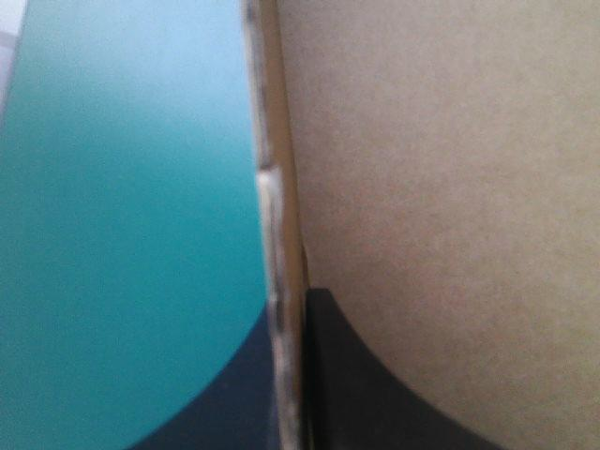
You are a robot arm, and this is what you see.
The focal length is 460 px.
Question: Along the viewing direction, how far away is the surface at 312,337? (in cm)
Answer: 9.4 cm

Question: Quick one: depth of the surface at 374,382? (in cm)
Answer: 7.5 cm

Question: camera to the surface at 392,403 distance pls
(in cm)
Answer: 6.9 cm

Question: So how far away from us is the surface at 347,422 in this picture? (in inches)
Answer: 2.5 in

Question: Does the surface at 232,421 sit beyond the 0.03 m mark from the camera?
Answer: yes

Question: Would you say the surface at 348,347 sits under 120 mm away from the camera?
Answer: yes

